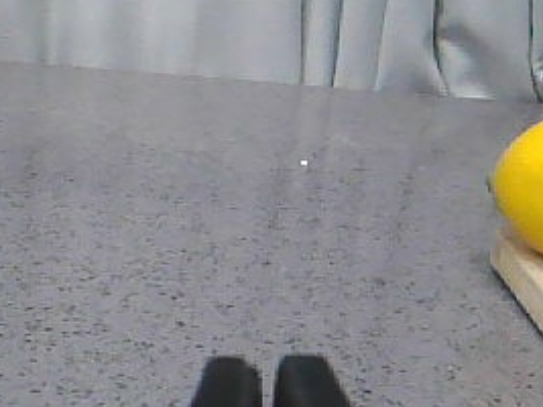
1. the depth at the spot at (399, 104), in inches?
Roughly 29.8 inches
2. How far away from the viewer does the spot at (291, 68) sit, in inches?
Roughly 31.2 inches
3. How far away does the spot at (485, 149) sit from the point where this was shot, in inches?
Roughly 26.1 inches
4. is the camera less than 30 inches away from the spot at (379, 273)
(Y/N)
Y
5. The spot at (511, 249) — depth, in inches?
Roughly 17.4 inches
